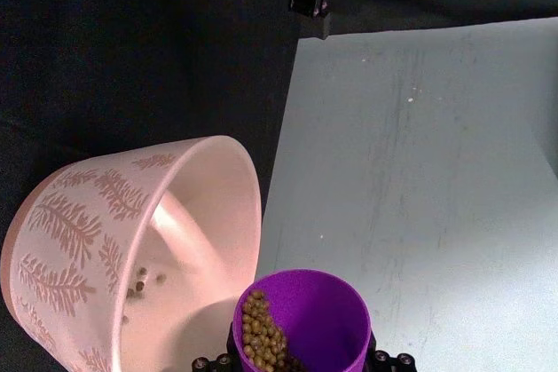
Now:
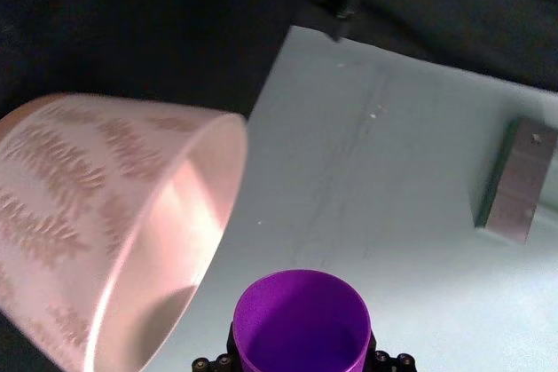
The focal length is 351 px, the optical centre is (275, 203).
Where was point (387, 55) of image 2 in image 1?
[408, 35]
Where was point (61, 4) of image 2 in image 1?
[54, 87]
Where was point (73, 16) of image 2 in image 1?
[67, 94]
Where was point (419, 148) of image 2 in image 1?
[469, 118]
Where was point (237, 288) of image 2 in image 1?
hidden
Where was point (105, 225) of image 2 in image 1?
[104, 266]
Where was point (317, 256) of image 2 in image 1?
[387, 256]
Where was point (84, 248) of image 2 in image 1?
[92, 290]
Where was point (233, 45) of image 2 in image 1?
[236, 74]
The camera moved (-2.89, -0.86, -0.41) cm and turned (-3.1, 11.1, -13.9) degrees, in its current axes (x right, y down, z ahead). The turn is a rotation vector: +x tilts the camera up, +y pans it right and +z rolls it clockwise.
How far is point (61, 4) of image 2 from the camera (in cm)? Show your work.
In image 1: (54, 87)
Lens distortion: small
With the camera's turn undone = (54, 87) rotated by (3.1, -11.1, 13.9) degrees = (-17, -23)
Parallax in x = -17 - 61 = -78 px
Pixels from centre = -17 - 275 = -292 px
Depth = (focal length * move right - pixels from centre * move ahead) / parallax = (351 * (-2.89) - (-292) * (-0.41)) / (-78) = (-1014.39 - 119.72) / (-78) = -1134.11 / (-78) = 14.5 cm
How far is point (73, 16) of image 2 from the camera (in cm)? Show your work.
In image 1: (67, 94)
Lens distortion: small
With the camera's turn undone = (67, 94) rotated by (3.1, -11.1, 13.9) degrees = (-1, -9)
Parallax in x = -1 - 73 = -74 px
Pixels from centre = -1 - 275 = -276 px
Depth = (focal length * move right - pixels from centre * move ahead) / parallax = (351 * (-2.89) - (-276) * (-0.41)) / (-74) = (-1014.39 - 113.16) / (-74) = -1127.55 / (-74) = 15.2 cm
